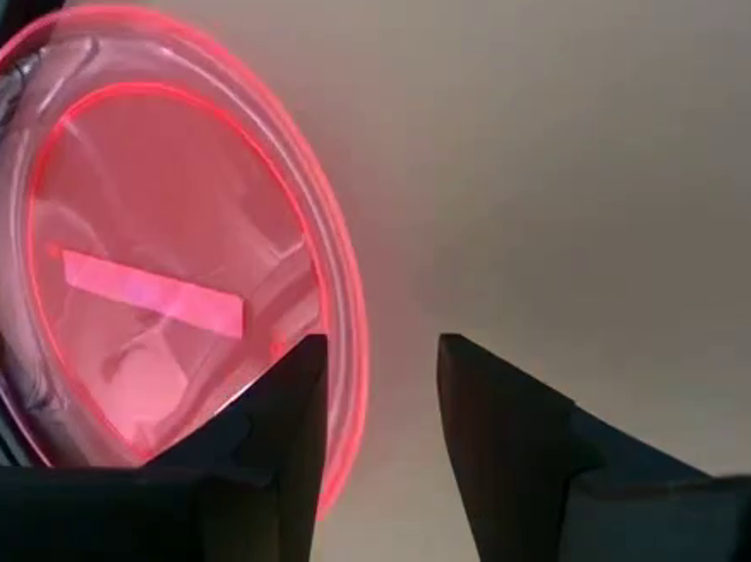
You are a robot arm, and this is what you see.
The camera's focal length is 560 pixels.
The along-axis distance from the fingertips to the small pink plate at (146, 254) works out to 5.7 cm.
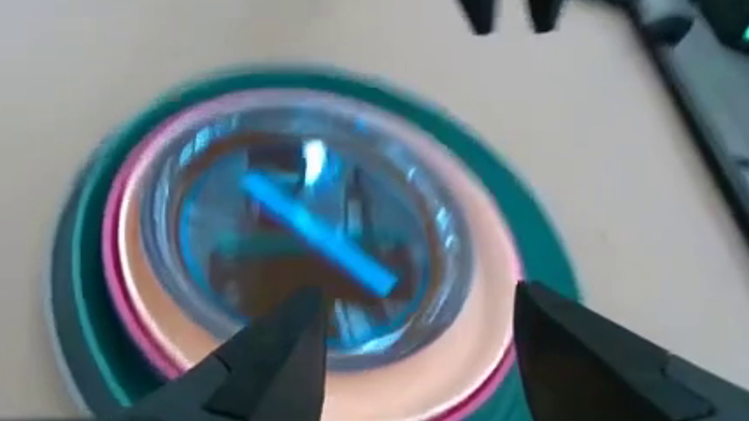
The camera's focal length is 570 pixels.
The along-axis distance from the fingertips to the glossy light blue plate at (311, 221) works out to 17.2 cm.
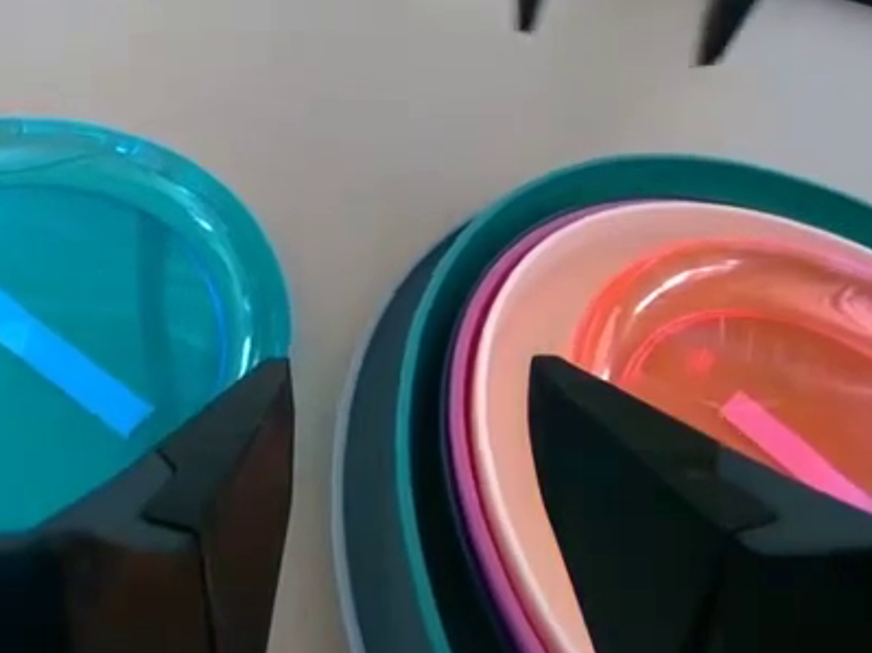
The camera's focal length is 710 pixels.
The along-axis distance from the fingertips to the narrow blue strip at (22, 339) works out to 8.7 cm.
